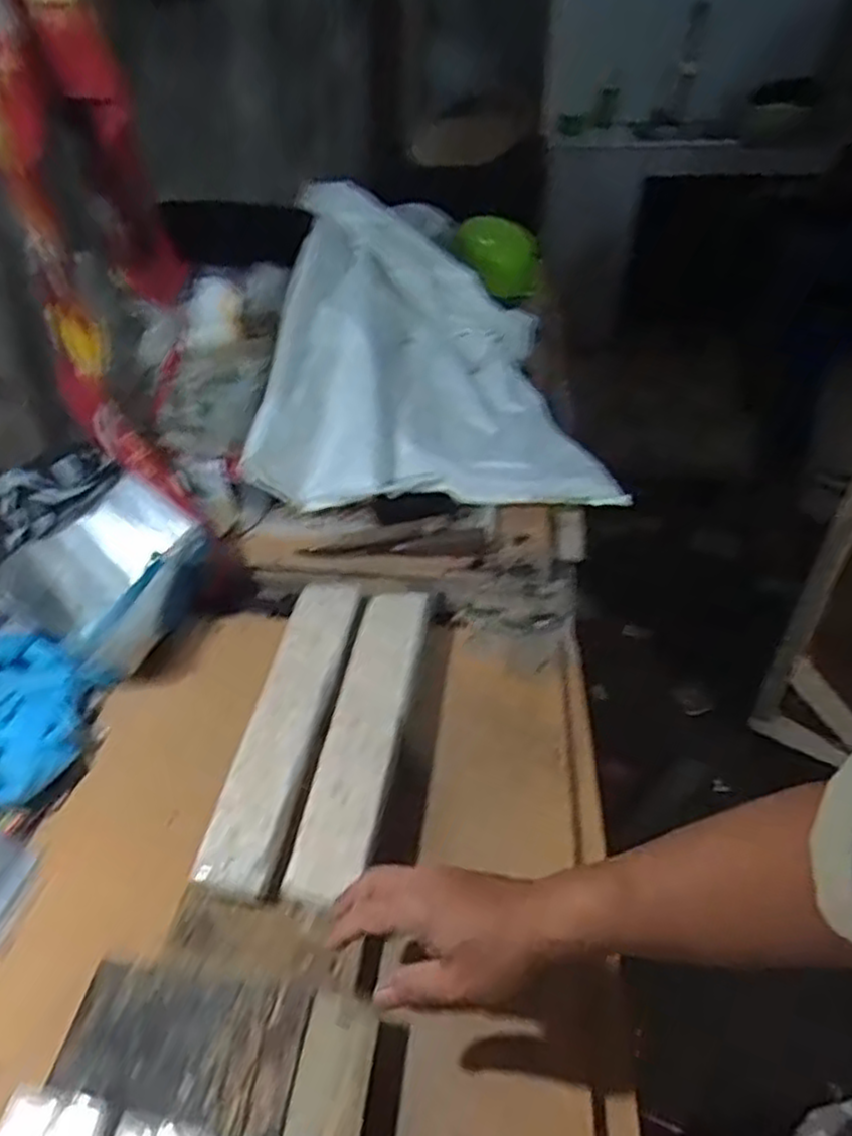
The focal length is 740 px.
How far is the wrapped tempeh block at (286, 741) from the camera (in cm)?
74.6
